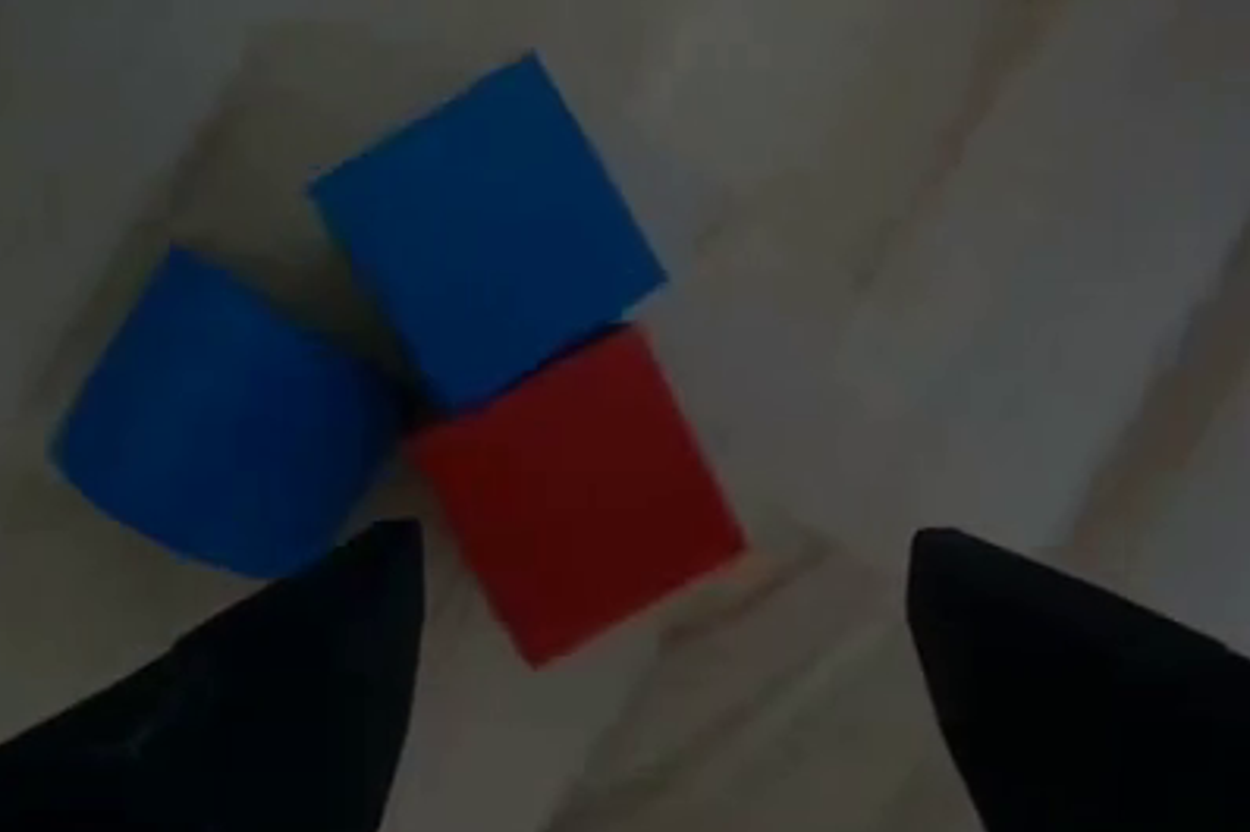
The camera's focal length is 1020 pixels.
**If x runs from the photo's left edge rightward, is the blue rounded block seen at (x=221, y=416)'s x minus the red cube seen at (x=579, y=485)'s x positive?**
no

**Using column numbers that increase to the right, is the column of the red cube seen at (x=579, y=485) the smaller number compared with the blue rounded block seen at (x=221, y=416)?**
no

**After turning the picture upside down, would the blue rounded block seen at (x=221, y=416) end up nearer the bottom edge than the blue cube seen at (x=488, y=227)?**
no

